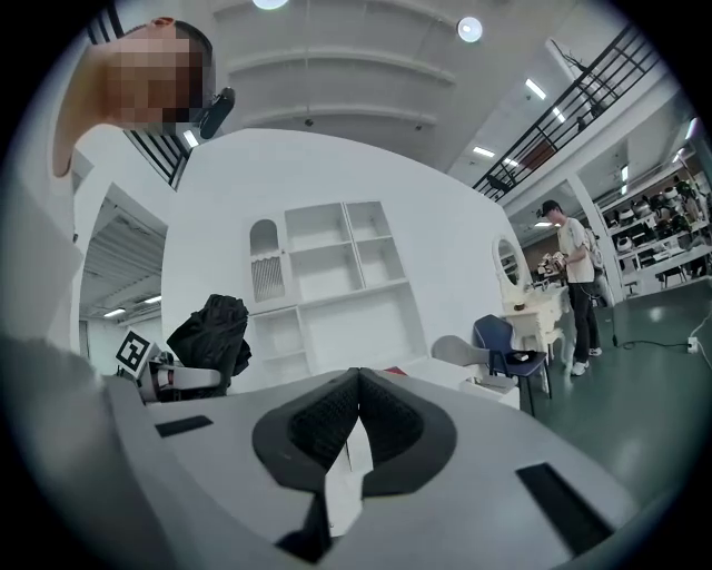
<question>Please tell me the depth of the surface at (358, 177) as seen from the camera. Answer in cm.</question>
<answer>149.0</answer>
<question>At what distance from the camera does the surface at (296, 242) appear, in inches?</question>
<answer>48.7</answer>
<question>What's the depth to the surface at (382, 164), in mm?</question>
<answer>1608</answer>
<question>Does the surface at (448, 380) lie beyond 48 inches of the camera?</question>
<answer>no</answer>
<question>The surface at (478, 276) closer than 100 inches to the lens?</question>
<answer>yes</answer>
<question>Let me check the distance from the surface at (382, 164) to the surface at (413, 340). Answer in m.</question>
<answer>1.801</answer>
